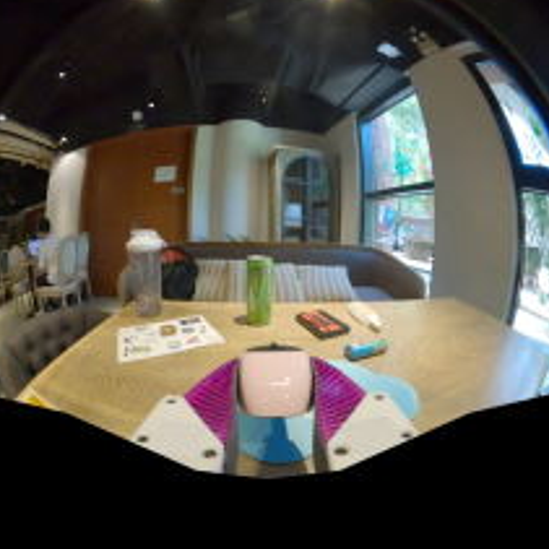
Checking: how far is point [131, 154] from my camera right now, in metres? roughly 2.49 metres
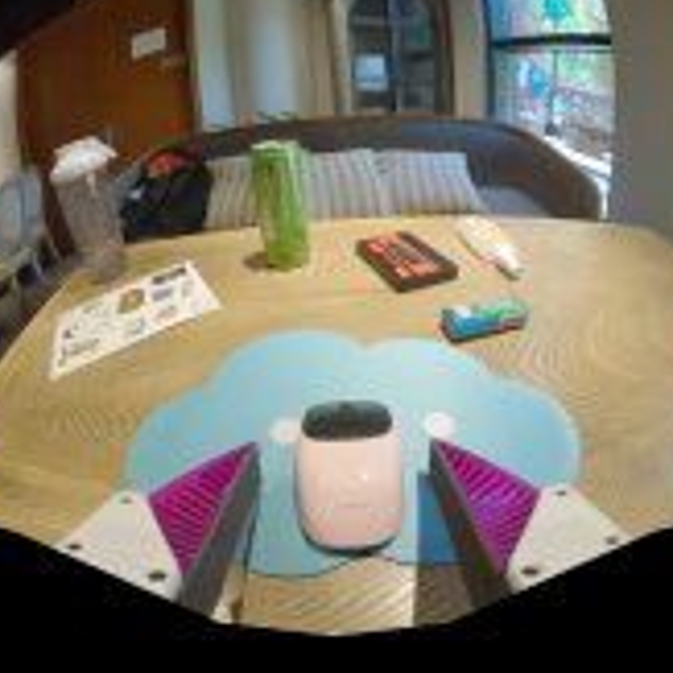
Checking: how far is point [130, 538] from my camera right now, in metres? roughly 0.08 metres
